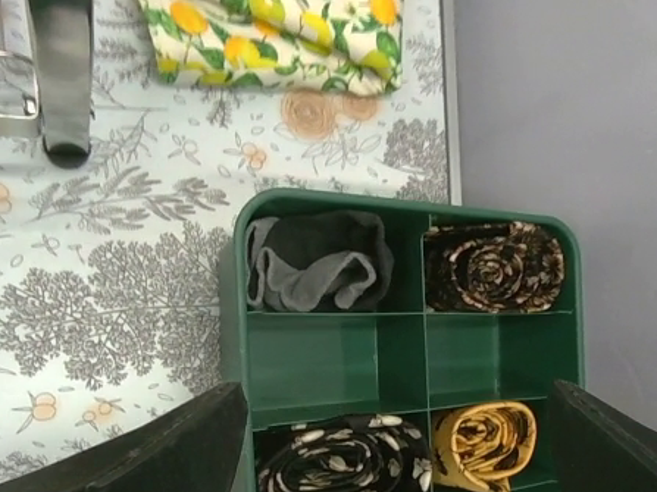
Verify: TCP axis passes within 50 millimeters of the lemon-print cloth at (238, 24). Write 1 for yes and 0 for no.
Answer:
0
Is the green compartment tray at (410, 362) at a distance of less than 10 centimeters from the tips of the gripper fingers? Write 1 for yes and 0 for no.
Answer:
0
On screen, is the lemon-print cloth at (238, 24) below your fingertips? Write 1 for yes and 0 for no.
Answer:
0
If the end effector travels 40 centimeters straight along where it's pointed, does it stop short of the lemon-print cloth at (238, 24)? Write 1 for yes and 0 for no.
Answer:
0
